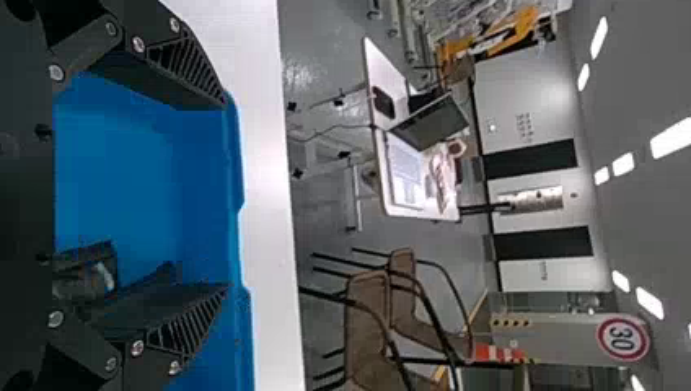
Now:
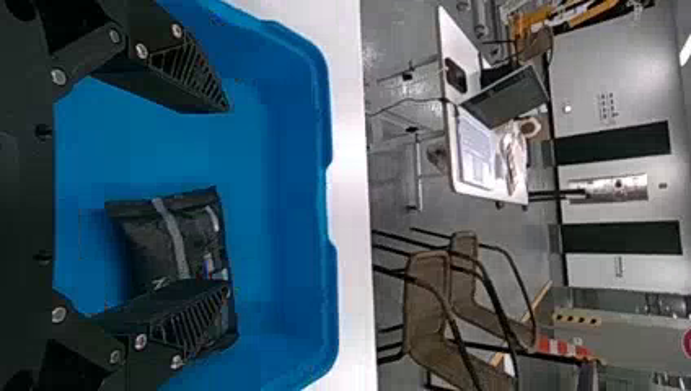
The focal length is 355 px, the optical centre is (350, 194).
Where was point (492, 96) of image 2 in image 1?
[418, 122]
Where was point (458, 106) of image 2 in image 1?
[387, 132]
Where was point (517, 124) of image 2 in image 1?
[444, 146]
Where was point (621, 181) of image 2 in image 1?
[541, 192]
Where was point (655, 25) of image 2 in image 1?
[558, 54]
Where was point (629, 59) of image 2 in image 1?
[540, 84]
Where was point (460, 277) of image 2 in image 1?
[400, 295]
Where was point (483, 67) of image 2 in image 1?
[410, 94]
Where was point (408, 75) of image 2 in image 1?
[339, 101]
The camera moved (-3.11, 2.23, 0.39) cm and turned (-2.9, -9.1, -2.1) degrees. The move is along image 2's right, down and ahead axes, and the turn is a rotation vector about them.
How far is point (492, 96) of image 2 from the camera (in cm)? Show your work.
Same point in image 1: (418, 122)
Lens distortion: small
Without the rotation = (418, 122) rotated by (2.9, 9.1, 2.1) degrees = (483, 103)
Shift in x = 483 - 492 = -9 px, too small to triangulate
Depth: about 111.3 cm
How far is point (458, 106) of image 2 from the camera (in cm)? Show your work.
Same point in image 1: (387, 132)
Lens distortion: small
Without the rotation = (387, 132) rotated by (2.9, 9.1, 2.1) degrees = (449, 114)
Shift in x = 449 - 458 = -9 px, too small to triangulate
Depth: about 110.1 cm
